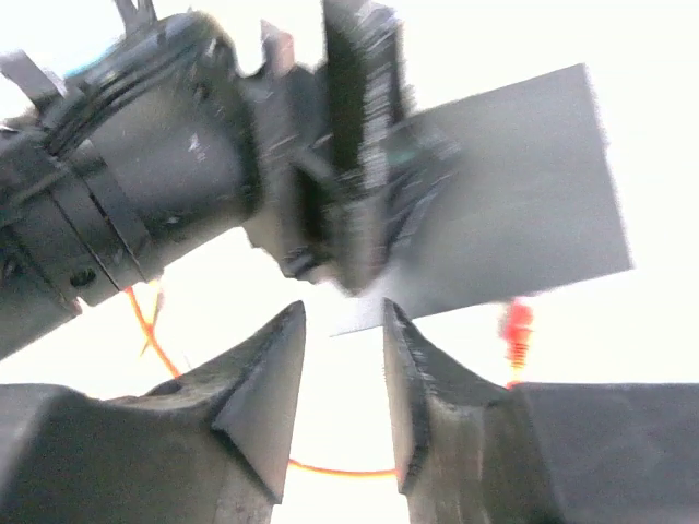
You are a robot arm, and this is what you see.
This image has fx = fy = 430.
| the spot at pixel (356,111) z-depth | 106 millimeters |
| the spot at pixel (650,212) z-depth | 212 millimeters |
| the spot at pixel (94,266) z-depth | 104 millimeters |
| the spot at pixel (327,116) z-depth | 120 millimeters |
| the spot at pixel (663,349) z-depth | 220 millimeters |
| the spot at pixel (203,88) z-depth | 110 millimeters |
